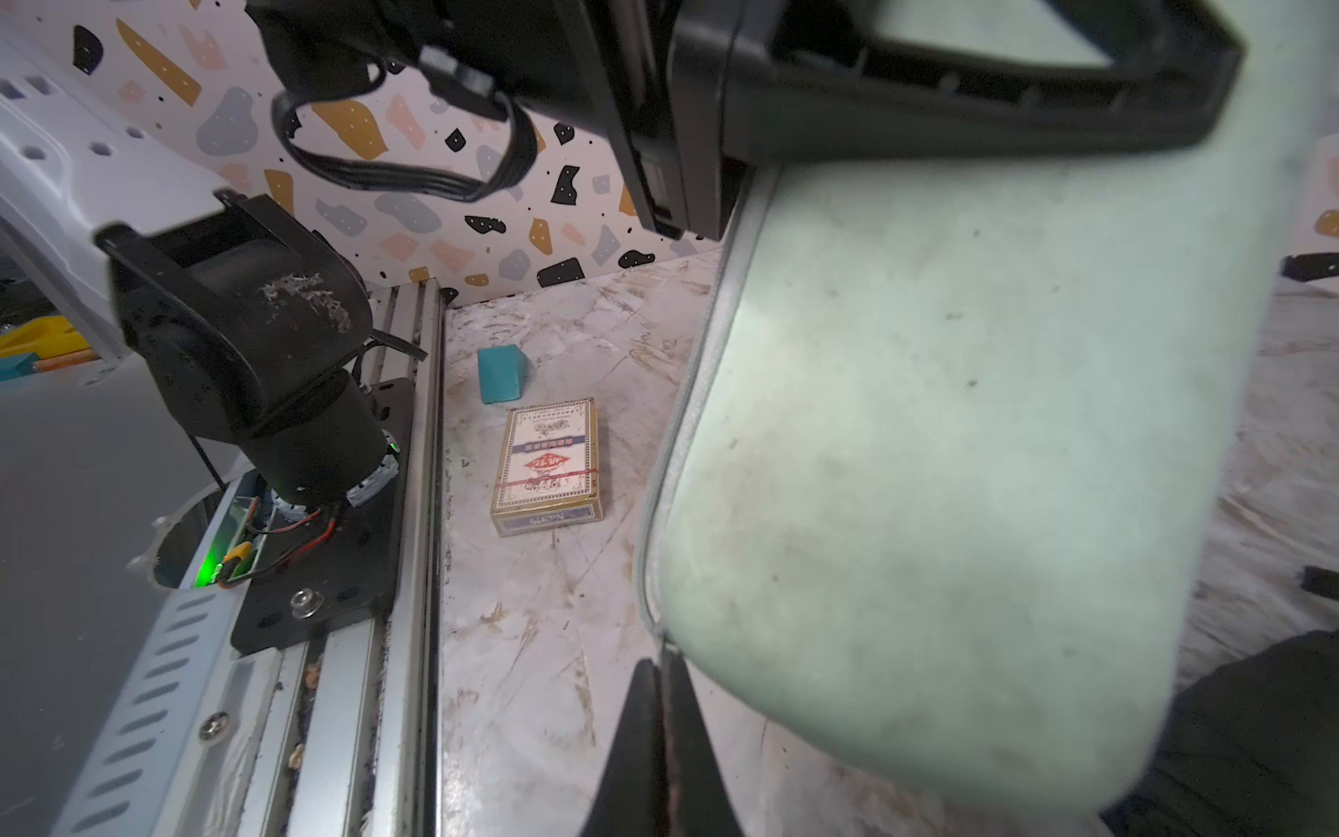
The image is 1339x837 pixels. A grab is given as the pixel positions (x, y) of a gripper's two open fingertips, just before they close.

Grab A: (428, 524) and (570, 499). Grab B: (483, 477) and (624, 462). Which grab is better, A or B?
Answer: B

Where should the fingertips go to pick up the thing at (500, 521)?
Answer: [[488, 477], [618, 458]]

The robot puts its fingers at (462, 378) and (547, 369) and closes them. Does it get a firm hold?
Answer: Yes

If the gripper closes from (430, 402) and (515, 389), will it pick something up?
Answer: No

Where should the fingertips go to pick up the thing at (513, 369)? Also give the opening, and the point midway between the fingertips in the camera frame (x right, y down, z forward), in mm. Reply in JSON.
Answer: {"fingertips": [[471, 379], [536, 372]], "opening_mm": 52, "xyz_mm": [-124, -29, 374]}

